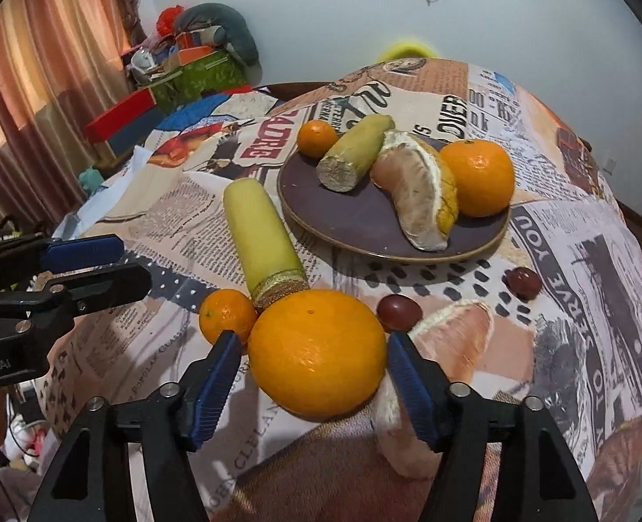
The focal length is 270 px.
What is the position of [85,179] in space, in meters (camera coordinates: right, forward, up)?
(-1.308, 1.058, 0.475)

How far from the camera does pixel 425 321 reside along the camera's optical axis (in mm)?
131

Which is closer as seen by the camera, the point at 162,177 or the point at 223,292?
the point at 223,292

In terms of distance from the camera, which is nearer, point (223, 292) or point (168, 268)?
point (223, 292)

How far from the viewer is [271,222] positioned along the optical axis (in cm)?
17.5

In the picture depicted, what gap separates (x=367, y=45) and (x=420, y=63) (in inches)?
36.88

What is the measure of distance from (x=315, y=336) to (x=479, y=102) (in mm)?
485

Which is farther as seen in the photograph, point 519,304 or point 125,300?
point 519,304

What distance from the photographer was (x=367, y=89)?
1.206 feet

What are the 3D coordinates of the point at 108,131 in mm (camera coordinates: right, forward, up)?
(-759, 683, 479)

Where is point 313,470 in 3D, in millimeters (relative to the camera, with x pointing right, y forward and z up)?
(-3, 99, -96)

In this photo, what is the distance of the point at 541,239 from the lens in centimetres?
17.0

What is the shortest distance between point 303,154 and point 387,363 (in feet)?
0.658

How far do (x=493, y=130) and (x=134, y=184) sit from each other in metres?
0.540

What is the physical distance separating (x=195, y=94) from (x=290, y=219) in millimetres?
1430

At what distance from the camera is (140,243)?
198mm

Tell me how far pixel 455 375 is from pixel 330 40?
155.5 cm

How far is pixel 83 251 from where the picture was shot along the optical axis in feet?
0.385

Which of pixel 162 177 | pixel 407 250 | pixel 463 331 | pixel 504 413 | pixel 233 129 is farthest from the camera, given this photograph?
pixel 233 129

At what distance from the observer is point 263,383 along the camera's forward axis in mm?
107

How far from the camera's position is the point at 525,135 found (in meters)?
0.317

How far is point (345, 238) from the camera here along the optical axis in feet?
0.555

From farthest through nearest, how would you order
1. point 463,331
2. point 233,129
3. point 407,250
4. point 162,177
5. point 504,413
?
1. point 233,129
2. point 162,177
3. point 407,250
4. point 463,331
5. point 504,413
